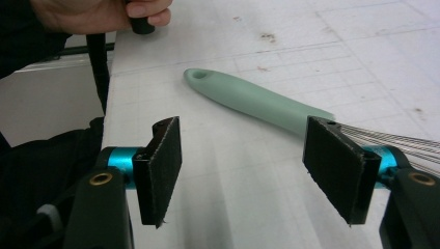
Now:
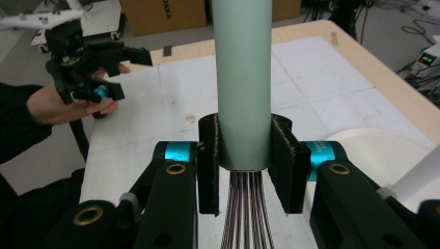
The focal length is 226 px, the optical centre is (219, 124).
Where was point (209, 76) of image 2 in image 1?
out of view
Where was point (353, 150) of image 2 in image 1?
out of view
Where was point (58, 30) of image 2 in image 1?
out of view
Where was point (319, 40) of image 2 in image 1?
out of view
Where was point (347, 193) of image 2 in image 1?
on the gripper
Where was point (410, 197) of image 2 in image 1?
out of view
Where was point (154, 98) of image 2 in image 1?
[204, 11]
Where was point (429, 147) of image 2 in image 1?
out of view
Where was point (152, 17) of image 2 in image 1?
out of view
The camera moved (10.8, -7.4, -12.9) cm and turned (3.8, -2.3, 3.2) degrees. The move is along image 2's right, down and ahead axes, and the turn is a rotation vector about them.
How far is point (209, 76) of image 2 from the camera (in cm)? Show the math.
In image 1: out of view, so can't triangulate
Estimated depth ~ 45.7 cm
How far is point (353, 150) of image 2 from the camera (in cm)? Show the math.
In image 1: out of view, so can't triangulate
Estimated depth ~ 30.4 cm
